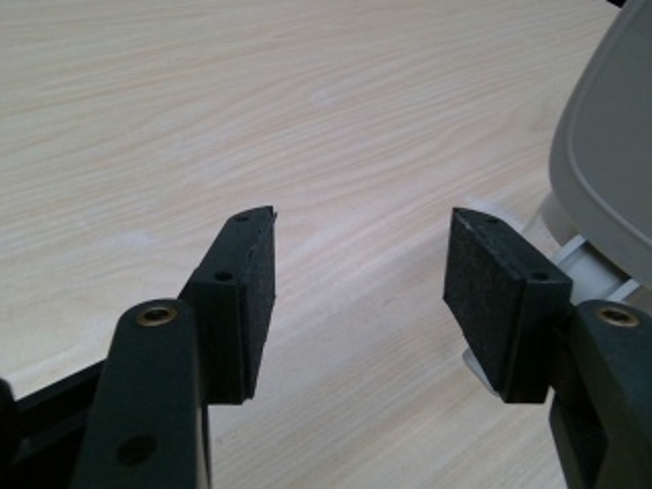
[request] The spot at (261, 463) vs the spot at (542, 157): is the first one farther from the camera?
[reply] no
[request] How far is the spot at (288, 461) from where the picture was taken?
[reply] I'd say 17.4 cm.
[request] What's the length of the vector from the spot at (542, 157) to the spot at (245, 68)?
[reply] Roughly 23.0 cm in a straight line.
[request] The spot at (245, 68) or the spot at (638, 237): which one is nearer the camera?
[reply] Should be the spot at (638, 237).
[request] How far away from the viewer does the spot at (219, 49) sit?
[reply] Roughly 34.9 cm.
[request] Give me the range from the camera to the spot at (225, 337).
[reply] About 8.0 cm from the camera.
